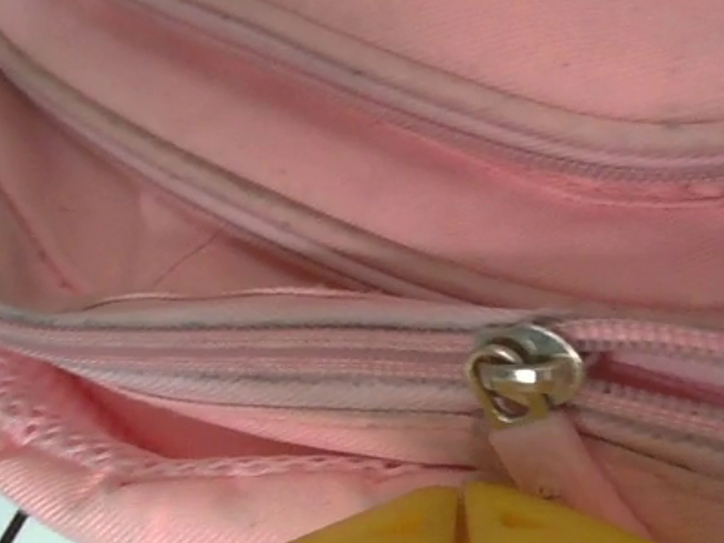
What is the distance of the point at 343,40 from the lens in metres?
0.114

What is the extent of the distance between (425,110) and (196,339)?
47mm

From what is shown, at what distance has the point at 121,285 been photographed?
0.440 feet

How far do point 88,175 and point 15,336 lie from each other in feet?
0.136

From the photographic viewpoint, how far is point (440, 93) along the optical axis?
106 mm

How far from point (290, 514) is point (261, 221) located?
0.155 ft

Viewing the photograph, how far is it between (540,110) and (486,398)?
4.1 cm

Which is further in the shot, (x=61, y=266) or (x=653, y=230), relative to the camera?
(x=61, y=266)

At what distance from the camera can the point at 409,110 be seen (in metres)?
0.109

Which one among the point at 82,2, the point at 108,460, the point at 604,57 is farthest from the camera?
the point at 82,2

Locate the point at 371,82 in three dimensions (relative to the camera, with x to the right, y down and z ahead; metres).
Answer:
(0.002, -0.029, 0.111)

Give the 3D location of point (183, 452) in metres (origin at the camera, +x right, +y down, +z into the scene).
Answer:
(-0.029, 0.030, 0.123)

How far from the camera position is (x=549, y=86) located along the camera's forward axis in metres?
0.099

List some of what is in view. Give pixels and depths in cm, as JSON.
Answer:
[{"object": "silver zip slider", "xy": [520, 372], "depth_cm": 8.5}]

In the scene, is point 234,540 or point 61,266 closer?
point 234,540

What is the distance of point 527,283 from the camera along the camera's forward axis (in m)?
0.103

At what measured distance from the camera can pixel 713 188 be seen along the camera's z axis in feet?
0.308

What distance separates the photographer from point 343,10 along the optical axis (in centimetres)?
11.6
